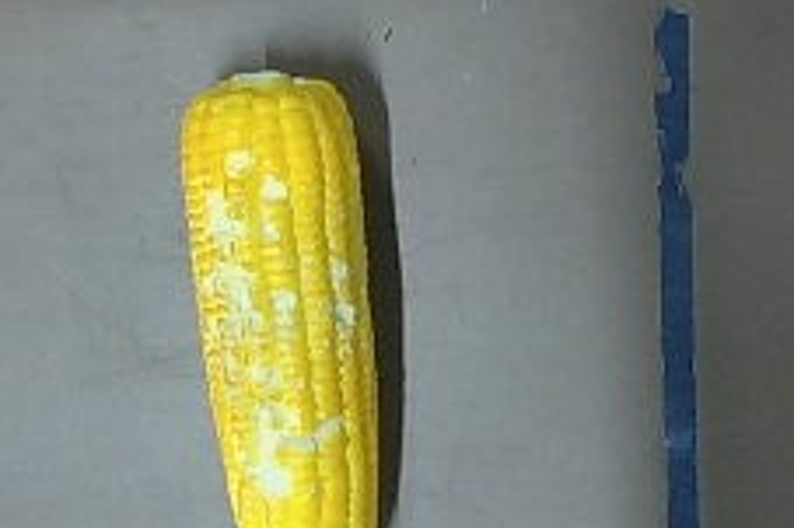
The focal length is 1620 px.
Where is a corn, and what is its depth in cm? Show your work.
Pixel: (274, 194)
Opposite edges: (207, 385), (374, 368)
Size in pixels = sqrt((374 - 207)^2 + (385 - 368)^2) = 168 px
True size: about 4.8 cm
Distance from the camera = focal length * true size / size in pixels = 1620 * 4.8 / 168 = 46.3 cm
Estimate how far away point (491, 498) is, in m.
0.511
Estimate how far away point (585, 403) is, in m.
0.504
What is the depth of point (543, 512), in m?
0.511
